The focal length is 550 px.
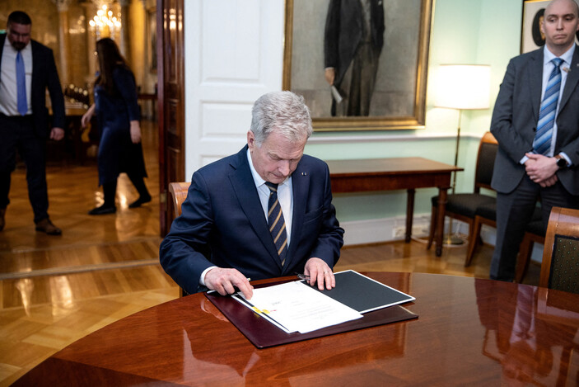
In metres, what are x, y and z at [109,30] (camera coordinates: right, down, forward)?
(-5.11, -4.64, 15.75)

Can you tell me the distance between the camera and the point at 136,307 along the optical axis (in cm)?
338

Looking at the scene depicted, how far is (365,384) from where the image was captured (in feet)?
3.68

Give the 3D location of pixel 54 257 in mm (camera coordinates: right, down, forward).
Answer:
(-1792, 490, 4223)

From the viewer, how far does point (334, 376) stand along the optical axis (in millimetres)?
1148

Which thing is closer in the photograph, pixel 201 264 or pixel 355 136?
pixel 201 264

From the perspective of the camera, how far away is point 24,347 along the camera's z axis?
9.26 ft

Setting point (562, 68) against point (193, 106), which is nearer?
point (562, 68)

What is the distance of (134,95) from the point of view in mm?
5352

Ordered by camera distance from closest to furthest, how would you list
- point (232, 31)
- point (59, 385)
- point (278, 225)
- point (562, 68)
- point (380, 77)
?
point (59, 385)
point (278, 225)
point (562, 68)
point (232, 31)
point (380, 77)

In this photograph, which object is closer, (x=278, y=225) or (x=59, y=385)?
(x=59, y=385)

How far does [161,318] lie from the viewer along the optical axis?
1.42 metres

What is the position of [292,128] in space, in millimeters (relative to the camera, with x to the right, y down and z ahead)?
(10, -200, 1698)

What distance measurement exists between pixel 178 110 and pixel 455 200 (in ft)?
7.82

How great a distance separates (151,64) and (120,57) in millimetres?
10952

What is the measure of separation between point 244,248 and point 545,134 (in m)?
2.17

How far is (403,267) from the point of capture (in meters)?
4.41

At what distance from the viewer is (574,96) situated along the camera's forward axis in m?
3.11

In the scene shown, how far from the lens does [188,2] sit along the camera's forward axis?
386 centimetres

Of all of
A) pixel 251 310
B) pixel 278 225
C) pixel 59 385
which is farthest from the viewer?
pixel 278 225

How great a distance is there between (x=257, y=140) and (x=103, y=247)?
3.18m

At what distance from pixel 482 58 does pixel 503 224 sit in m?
2.36

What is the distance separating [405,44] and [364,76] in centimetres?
50
